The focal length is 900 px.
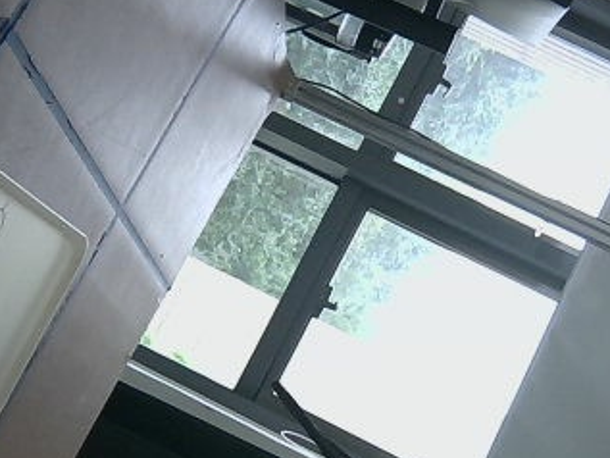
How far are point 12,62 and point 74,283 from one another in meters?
0.373

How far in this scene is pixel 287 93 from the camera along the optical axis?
4.881 feet

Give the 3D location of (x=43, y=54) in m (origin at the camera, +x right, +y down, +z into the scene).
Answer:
(-0.197, -0.130, 0.696)

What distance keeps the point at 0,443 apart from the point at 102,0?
0.512 meters

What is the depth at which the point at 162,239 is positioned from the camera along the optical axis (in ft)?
4.082

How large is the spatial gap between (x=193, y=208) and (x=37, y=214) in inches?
20.91

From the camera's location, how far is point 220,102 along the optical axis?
47.58 inches

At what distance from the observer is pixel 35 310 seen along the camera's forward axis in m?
0.903

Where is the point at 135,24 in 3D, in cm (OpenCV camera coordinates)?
(-15.3, -18.4, 83.5)

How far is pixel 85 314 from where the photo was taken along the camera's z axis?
1.066 meters

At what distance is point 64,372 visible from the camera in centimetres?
109.0

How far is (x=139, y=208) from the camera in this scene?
3.572 feet

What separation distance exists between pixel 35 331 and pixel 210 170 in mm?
468

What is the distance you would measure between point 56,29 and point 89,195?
24.3cm

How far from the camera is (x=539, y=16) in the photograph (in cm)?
112.6

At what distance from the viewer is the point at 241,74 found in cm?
124.8

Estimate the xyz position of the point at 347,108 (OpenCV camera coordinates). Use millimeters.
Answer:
(67, -188, 1438)
